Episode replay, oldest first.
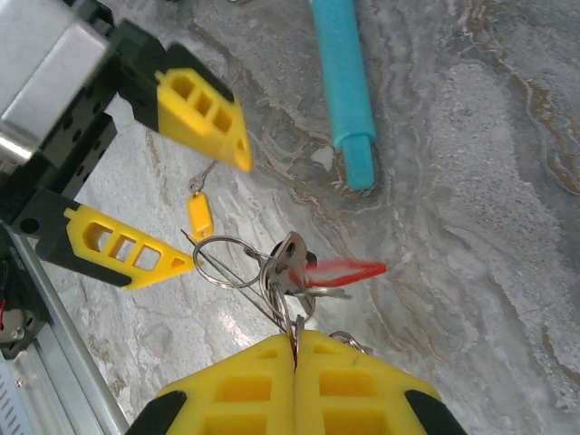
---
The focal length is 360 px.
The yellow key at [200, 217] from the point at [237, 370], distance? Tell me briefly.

They're about 0.267 meters apart.

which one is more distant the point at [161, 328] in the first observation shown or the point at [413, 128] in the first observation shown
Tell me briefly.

My answer is the point at [161, 328] in the first observation shown.

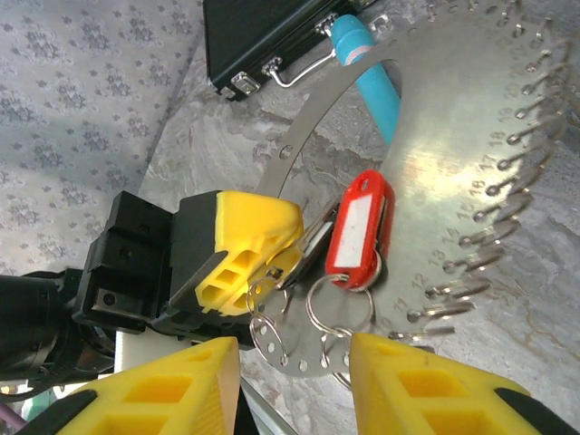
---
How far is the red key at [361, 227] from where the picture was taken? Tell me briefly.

Roughly 0.131 meters from the viewpoint.

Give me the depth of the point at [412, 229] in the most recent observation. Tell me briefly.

Estimated at 0.122 meters.

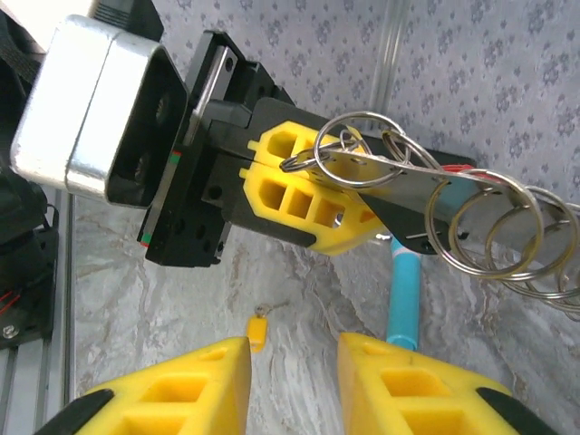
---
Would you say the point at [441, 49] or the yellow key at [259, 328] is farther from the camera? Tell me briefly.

The point at [441, 49], by depth.

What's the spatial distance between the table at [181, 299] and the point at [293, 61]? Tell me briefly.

Close to 0.571 meters.

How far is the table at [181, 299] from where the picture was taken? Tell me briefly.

The depth is 0.430 meters.

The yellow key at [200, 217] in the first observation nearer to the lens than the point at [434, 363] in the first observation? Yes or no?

no

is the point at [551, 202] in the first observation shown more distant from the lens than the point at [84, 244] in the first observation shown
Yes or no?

yes

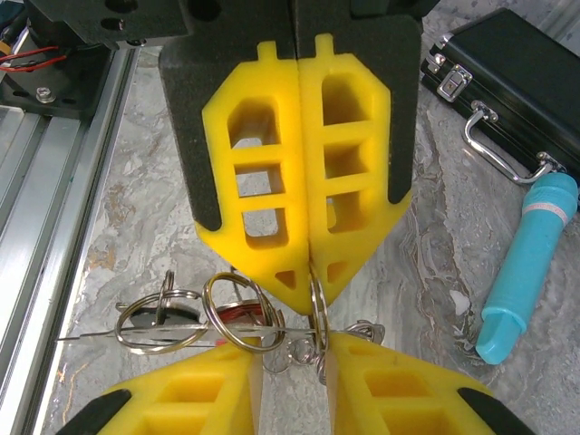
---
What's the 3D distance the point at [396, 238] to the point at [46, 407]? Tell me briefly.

roughly 0.274 meters

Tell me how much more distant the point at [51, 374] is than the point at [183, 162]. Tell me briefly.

I'd say 0.128 meters.

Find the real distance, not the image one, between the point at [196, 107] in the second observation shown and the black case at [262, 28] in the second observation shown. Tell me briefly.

0.236 meters

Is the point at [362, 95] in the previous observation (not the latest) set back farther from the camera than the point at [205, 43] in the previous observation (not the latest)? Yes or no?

yes

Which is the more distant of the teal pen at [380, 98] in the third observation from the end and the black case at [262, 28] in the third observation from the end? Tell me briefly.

The more distant is the black case.

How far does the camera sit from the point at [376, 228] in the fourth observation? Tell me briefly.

Close to 0.085 meters.

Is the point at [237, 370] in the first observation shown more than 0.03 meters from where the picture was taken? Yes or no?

yes

